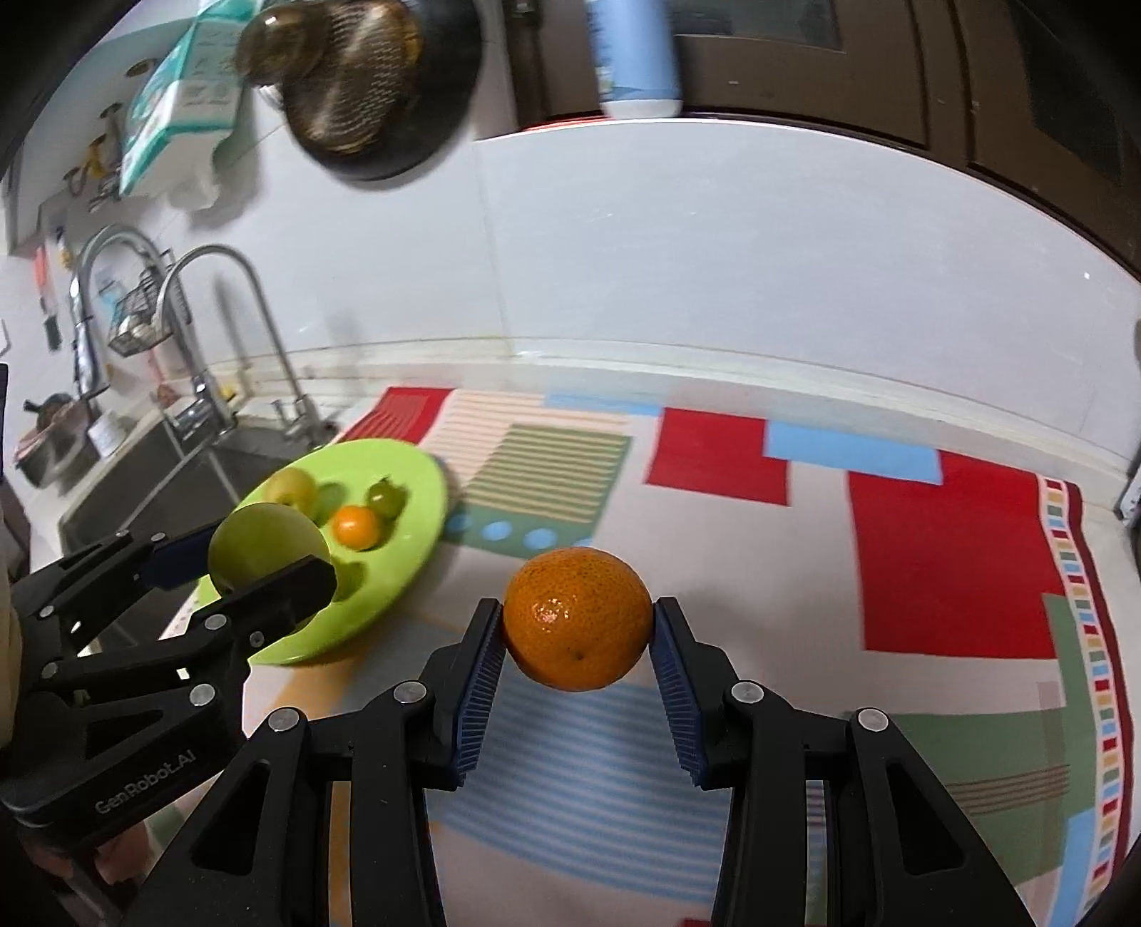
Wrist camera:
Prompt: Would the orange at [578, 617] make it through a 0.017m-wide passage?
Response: No

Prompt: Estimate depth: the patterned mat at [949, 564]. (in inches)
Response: 8.5in

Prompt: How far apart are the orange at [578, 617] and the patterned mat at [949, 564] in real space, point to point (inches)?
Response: 10.9in

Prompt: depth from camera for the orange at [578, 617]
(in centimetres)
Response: 10.1cm

